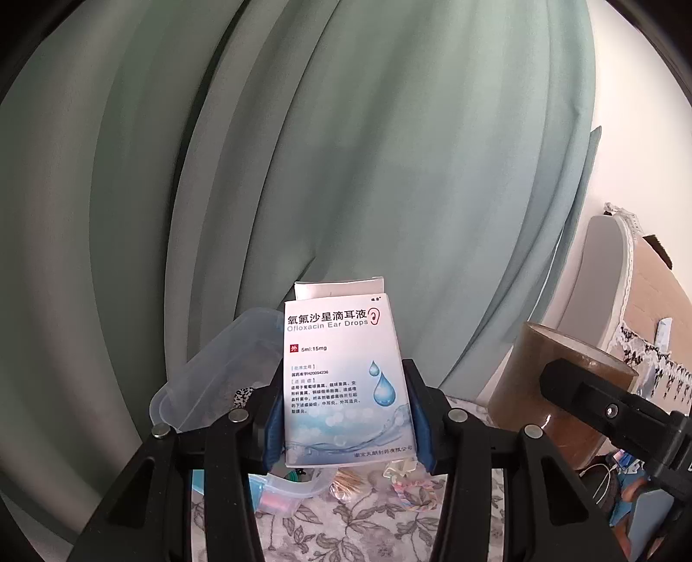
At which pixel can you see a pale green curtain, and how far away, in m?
[346, 151], 0.401 m

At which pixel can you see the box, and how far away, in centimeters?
(344,381), 9.3 centimeters

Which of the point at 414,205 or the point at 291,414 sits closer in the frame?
the point at 291,414

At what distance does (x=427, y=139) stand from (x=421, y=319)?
1.060ft

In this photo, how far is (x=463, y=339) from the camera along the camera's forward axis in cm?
48.5

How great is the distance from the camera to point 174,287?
0.297 m

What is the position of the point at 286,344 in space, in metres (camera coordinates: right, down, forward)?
(-0.022, 0.018, 0.103)

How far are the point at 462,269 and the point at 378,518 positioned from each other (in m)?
0.426

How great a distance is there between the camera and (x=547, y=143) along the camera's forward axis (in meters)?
0.319

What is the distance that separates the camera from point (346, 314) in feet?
0.357

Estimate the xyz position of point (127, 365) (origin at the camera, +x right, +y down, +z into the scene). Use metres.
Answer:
(-0.311, 0.097, 0.280)

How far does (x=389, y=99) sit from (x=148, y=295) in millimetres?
460

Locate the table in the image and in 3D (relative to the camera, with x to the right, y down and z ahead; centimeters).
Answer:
(372, 523), at (4.1, 32.4, 27.7)

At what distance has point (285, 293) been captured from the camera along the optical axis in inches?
19.51

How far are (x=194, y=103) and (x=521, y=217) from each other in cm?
52.0

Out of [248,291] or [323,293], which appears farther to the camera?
[248,291]

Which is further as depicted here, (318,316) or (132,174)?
(132,174)

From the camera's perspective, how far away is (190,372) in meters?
0.277

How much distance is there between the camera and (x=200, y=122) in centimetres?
22.5

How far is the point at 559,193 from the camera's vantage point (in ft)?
1.089
